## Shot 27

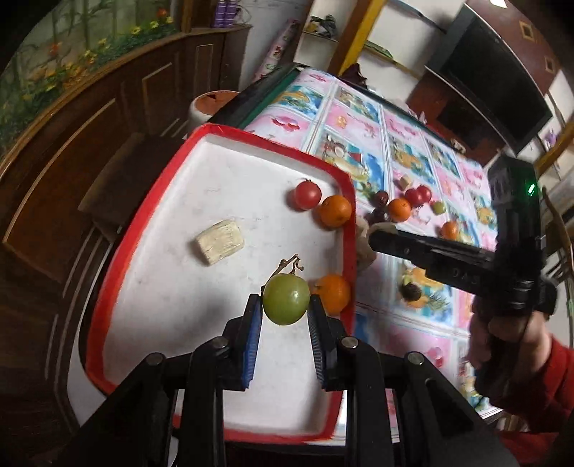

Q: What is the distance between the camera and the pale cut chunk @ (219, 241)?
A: Depth: 17.2 centimetres.
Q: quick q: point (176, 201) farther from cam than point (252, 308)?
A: Yes.
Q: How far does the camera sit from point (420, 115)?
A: Roughly 110.6 centimetres from the viewpoint.
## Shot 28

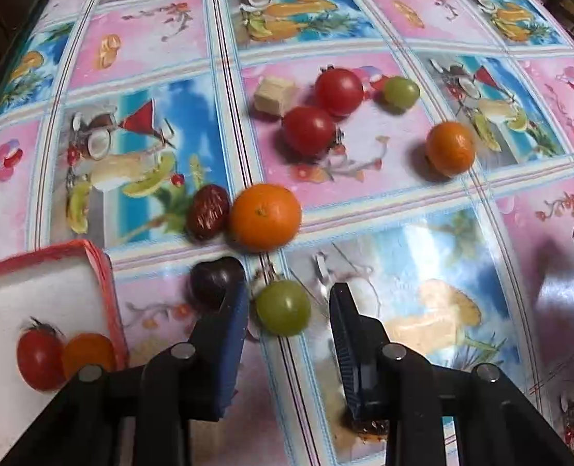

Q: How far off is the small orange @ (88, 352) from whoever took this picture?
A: Roughly 11.4 centimetres.
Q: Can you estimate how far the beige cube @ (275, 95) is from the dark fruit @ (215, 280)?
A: Roughly 11.0 centimetres.
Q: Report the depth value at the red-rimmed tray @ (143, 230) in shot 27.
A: That's 16.8 centimetres.
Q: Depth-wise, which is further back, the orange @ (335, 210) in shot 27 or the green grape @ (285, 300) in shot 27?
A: The orange is further away.
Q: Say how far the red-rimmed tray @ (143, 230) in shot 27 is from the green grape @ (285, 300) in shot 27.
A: Close to 14.6 centimetres.
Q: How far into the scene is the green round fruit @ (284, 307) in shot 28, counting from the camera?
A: The depth is 13.9 centimetres.
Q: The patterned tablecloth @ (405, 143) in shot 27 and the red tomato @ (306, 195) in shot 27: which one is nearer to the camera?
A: The closer one is the red tomato.
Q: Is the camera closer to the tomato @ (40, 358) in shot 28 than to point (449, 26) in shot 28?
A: Yes.
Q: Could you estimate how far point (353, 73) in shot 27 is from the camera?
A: It's roughly 110.6 centimetres from the lens.
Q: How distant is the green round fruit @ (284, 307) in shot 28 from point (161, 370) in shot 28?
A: ~8.0 centimetres
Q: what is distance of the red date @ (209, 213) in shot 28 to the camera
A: Roughly 15.6 centimetres from the viewpoint.
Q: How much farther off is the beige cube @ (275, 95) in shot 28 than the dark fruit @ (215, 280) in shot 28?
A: That's about 3.3 centimetres.
